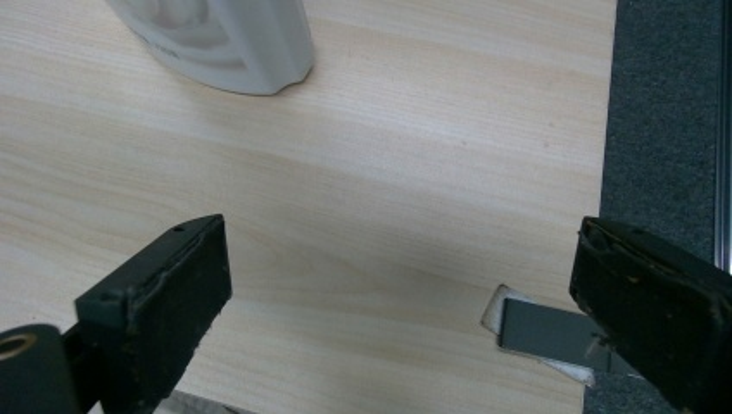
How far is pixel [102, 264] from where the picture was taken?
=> Estimated at 16.7 centimeters.
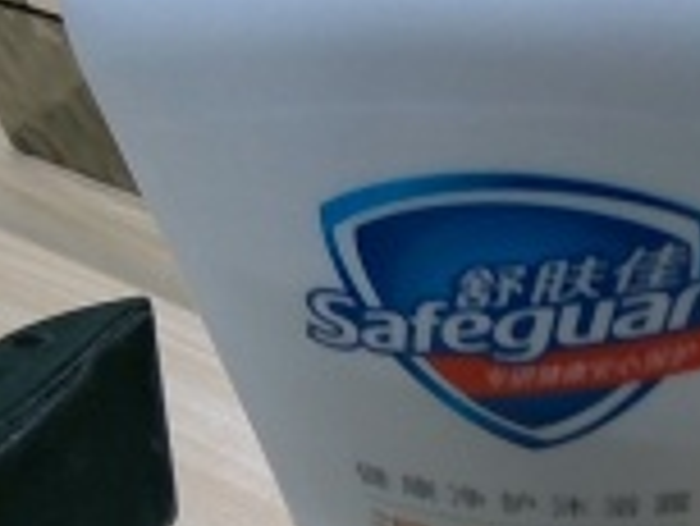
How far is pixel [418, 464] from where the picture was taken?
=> Estimated at 12.6 centimeters.
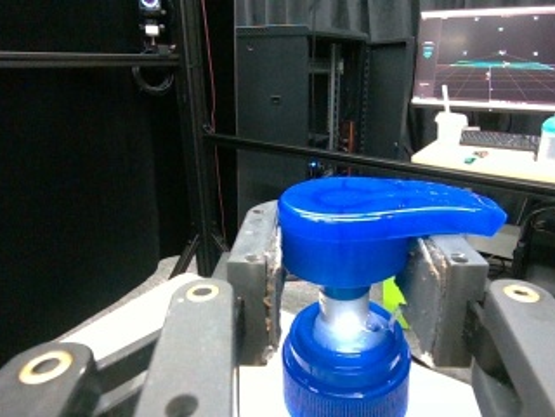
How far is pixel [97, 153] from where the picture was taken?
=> Estimated at 134.6 centimeters.
